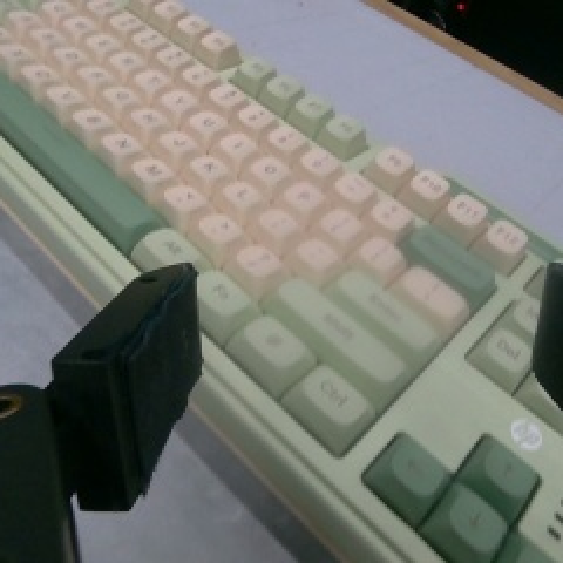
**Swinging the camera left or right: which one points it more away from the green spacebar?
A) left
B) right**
B

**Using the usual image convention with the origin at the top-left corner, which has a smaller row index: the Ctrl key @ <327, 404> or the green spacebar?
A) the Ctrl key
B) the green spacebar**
B

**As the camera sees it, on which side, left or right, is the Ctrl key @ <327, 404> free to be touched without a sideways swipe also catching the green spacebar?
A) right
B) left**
A

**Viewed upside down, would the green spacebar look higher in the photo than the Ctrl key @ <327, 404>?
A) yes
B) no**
B

